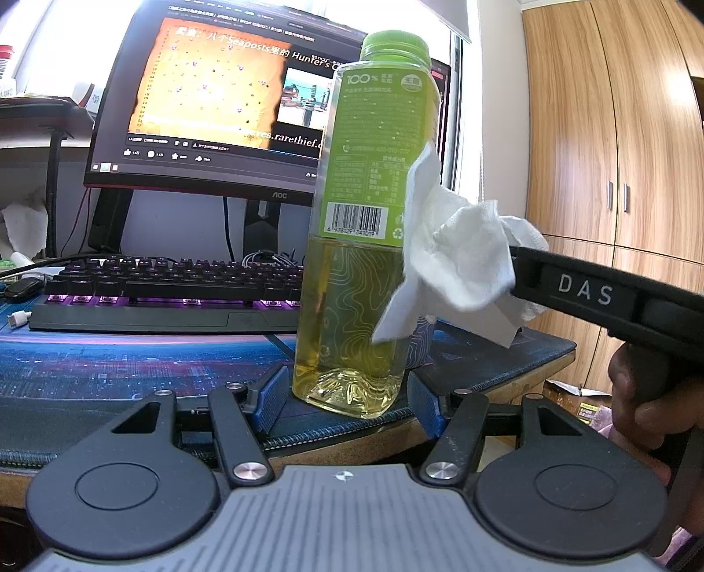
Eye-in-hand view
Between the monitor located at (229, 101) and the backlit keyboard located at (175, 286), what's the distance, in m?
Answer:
~0.32 m.
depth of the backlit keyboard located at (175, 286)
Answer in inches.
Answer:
~9 in.
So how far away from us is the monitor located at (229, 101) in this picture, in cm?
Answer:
~39 cm.
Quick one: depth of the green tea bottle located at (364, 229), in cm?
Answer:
~13 cm.
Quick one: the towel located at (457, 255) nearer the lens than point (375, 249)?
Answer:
Yep.
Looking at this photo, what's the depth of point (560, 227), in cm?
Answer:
~105 cm.
